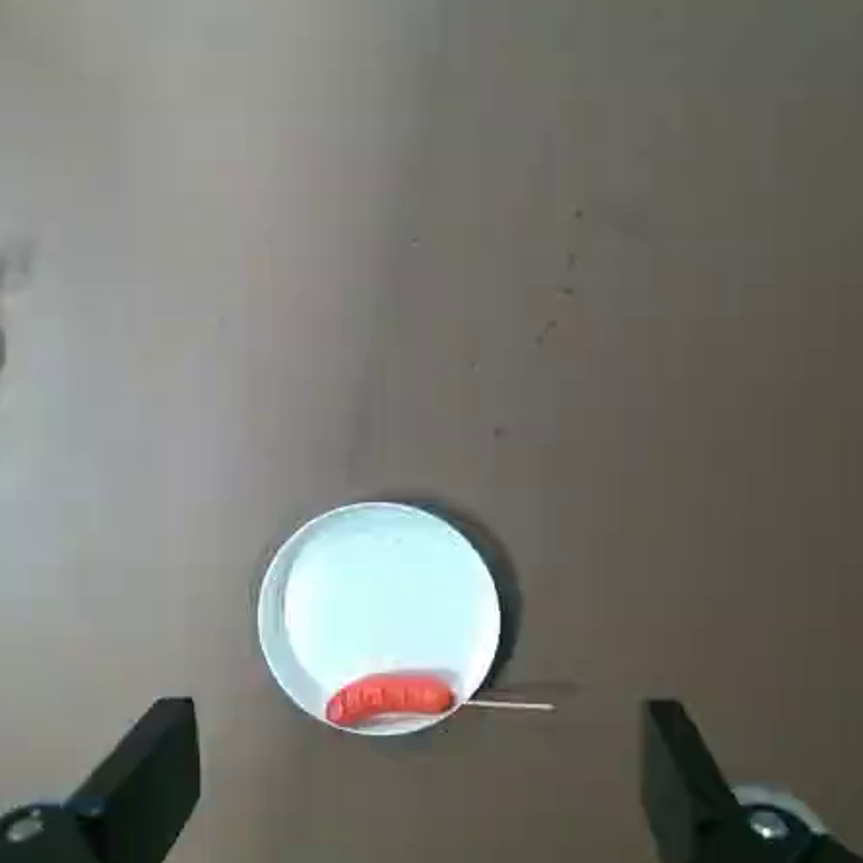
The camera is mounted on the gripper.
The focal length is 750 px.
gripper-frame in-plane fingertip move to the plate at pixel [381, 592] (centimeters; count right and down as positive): [-6, 11]
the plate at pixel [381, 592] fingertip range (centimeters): 43
